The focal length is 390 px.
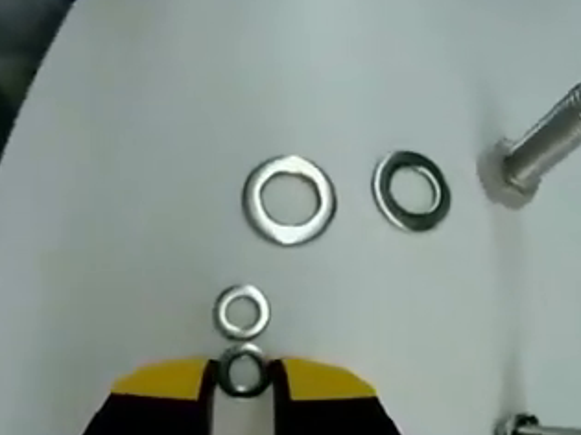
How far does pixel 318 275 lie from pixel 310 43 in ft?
0.379

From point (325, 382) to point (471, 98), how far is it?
164 millimetres

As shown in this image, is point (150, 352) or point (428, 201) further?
point (428, 201)

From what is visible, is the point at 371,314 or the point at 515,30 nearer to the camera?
the point at 371,314

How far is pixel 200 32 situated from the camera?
0.177m

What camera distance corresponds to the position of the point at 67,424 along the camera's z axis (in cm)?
10.8

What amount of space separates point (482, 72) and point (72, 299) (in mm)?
234

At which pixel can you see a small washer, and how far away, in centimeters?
(244, 373), 12.6 centimeters

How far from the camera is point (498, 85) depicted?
0.196 meters

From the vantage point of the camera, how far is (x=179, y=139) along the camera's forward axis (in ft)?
0.504

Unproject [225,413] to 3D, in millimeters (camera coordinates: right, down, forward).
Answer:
(-20, 67, 120)

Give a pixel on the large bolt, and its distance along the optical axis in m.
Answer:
(552,137), 0.129 m

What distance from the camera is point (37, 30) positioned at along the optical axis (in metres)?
0.187

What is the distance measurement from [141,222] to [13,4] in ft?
0.555

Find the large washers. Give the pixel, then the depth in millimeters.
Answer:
[288,201], 151 millimeters

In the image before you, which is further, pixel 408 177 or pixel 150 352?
pixel 408 177

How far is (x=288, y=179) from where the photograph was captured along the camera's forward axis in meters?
0.154

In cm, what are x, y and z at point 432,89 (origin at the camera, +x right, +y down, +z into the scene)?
(7.5, -6.4, 18.5)

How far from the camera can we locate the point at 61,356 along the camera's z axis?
0.117 metres

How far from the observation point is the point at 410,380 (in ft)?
0.437
